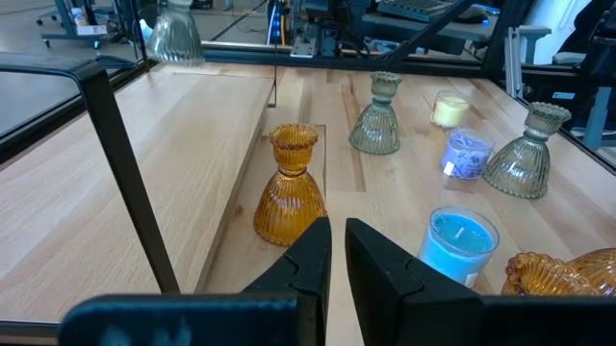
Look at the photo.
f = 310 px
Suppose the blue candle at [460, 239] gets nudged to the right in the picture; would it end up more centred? no
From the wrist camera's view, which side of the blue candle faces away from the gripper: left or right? right
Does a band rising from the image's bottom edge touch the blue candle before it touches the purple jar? yes
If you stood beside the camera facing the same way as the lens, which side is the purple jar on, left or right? right
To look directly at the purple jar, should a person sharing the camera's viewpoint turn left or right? right
